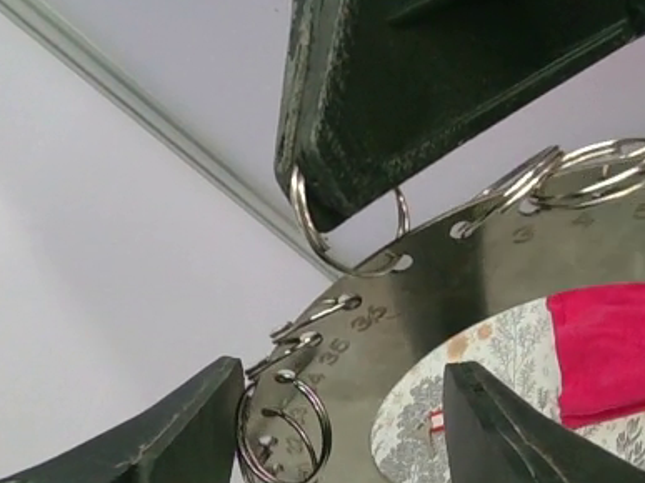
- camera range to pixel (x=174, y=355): 801mm
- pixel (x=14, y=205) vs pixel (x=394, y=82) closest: pixel (x=394, y=82)
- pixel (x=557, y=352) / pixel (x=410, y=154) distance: 543mm
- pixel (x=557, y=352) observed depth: 588mm
